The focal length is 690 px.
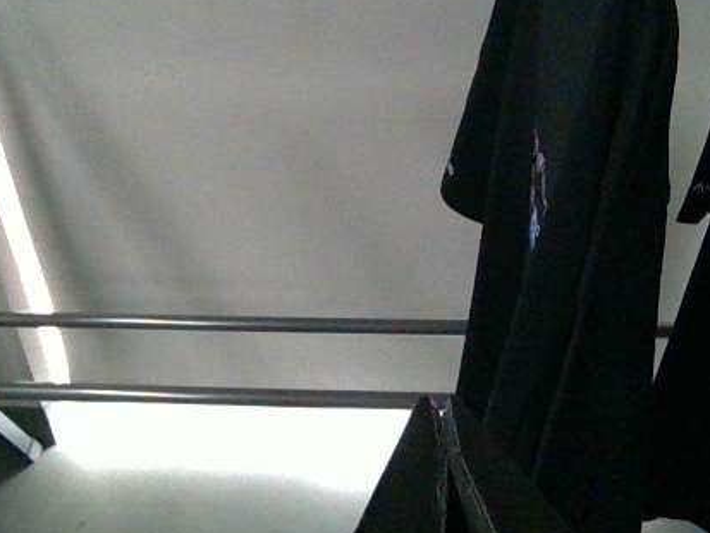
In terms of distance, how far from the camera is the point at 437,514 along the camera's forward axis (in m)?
0.074

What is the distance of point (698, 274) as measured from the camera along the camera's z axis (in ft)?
2.377

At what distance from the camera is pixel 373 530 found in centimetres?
7.2

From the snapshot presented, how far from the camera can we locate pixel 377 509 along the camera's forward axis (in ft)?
0.245

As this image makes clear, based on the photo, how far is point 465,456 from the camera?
0.273ft

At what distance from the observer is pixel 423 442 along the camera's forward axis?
0.282 ft

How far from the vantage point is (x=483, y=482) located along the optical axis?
0.258ft
